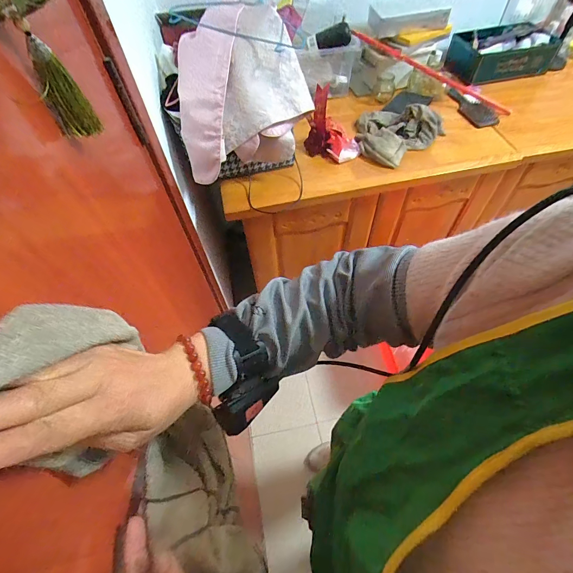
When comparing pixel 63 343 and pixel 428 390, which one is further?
pixel 428 390

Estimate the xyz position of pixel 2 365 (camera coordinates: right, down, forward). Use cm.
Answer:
(-14.9, 4.1, 16.9)

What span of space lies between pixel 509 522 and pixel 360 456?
0.118m

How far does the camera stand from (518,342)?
0.179 metres

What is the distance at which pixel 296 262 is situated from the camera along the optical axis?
1.133 meters

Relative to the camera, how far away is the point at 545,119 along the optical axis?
1008mm

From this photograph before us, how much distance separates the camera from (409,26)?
104.5 centimetres

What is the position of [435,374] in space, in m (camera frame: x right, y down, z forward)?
(0.103, 0.061, 0.224)

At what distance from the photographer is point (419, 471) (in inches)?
8.06

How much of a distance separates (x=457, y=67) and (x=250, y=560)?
4.911 feet

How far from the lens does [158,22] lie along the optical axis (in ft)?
3.257

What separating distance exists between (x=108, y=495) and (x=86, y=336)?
19.0 centimetres

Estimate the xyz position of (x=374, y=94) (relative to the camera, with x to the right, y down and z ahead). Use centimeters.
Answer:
(30.1, -66.1, 111.3)

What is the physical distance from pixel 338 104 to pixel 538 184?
0.721m

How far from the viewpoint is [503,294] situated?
0.633 feet

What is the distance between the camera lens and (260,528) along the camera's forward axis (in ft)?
3.619

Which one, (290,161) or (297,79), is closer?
(297,79)

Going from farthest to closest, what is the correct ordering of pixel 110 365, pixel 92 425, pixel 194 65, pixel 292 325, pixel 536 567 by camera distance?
1. pixel 194 65
2. pixel 292 325
3. pixel 110 365
4. pixel 92 425
5. pixel 536 567

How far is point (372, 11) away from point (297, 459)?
1552mm

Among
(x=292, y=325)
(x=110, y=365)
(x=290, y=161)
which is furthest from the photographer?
(x=290, y=161)

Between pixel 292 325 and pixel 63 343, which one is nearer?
pixel 63 343

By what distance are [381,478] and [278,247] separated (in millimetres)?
855

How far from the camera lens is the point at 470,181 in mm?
958
